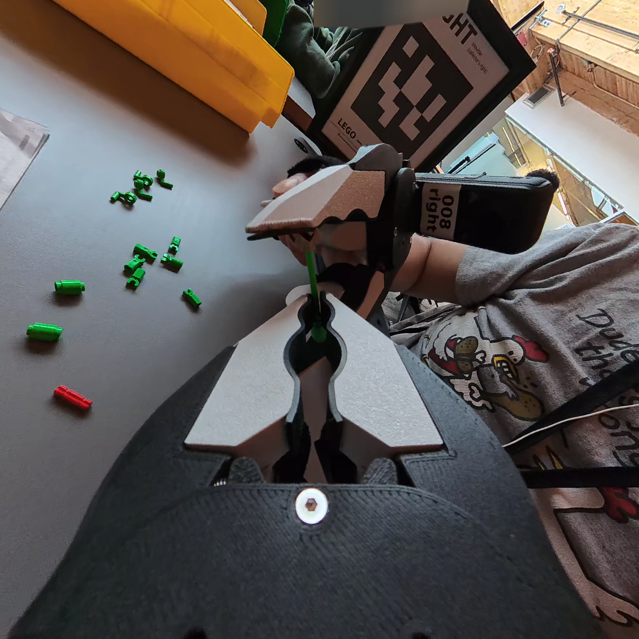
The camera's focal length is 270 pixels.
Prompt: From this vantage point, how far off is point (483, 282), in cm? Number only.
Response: 33.8

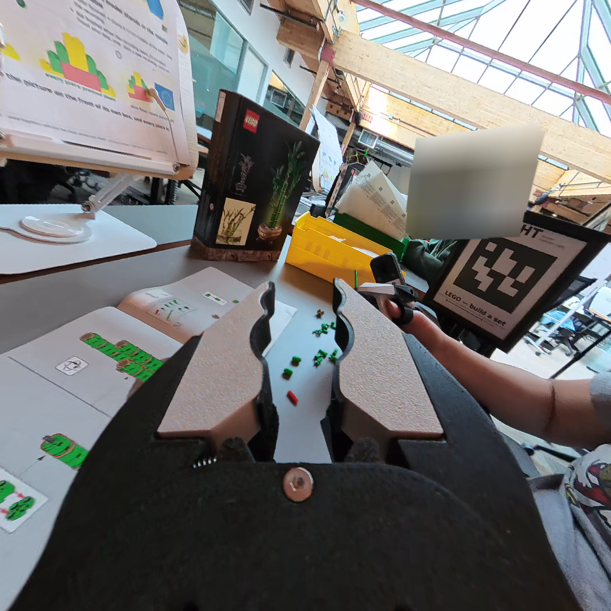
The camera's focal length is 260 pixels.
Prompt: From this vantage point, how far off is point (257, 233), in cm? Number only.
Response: 52.6

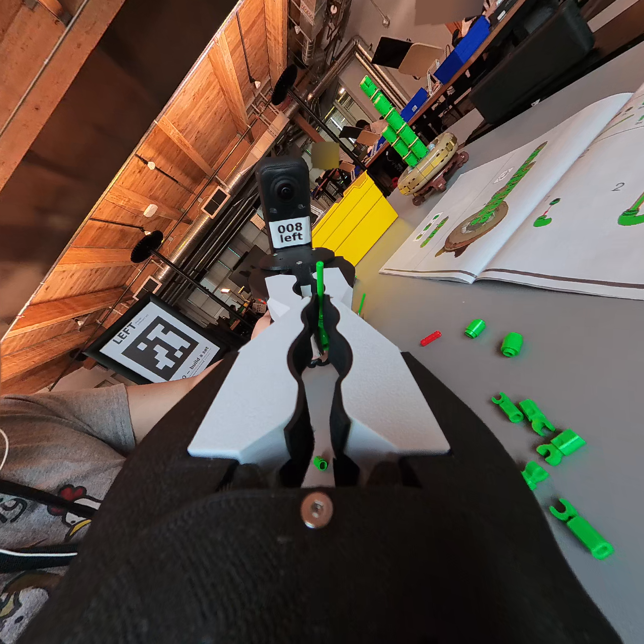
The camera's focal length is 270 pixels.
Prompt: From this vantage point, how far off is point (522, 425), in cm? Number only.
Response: 11.5

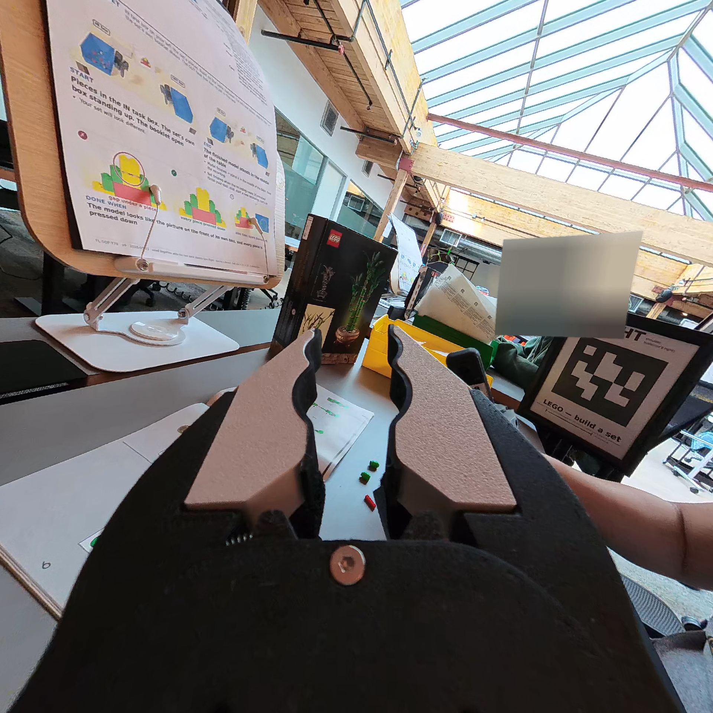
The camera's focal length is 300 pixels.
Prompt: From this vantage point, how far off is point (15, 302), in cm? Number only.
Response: 166.0

